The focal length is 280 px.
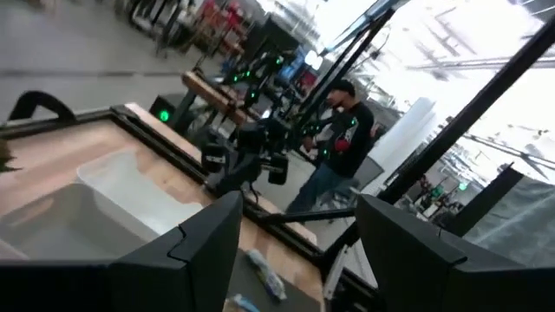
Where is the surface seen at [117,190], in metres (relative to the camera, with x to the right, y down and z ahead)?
(-0.311, 0.061, 0.534)

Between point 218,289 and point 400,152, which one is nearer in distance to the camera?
point 218,289

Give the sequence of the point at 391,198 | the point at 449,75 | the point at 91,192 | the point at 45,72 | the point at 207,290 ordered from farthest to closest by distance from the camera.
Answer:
the point at 449,75
the point at 45,72
the point at 391,198
the point at 91,192
the point at 207,290

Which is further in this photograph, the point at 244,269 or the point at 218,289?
the point at 244,269

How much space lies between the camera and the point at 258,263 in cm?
63.8

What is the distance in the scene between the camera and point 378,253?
8.9 cm

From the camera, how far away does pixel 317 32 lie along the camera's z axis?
4.499m

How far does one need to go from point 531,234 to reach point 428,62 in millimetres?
3023

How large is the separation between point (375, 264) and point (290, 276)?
66.8cm

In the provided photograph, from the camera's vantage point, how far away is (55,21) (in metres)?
3.183

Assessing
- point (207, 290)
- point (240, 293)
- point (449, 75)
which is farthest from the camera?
point (449, 75)

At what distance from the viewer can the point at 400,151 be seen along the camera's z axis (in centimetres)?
438.8

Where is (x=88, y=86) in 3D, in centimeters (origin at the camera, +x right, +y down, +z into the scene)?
(-176.1, -66.3, 255.1)

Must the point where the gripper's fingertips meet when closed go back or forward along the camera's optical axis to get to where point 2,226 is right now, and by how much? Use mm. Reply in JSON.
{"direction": "forward", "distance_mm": 197}

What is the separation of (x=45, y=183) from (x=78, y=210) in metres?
0.103

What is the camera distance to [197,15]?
454.9cm

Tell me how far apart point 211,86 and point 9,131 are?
1.477m

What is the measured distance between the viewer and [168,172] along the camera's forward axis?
730mm

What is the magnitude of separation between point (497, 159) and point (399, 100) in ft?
5.292

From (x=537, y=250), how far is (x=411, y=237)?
2.827 metres

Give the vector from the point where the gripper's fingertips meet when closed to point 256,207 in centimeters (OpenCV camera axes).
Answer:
(-8.0, 12.8, 73.0)

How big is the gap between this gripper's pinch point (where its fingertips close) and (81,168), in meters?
0.461

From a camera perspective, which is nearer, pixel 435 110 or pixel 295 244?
pixel 295 244

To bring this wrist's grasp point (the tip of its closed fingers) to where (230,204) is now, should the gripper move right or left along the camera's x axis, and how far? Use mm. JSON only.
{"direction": "left", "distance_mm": 26}

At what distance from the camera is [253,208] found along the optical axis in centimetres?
82.7

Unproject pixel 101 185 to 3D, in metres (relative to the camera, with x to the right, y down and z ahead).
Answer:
(-0.329, 0.051, 0.512)

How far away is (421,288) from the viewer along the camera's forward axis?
0.226ft
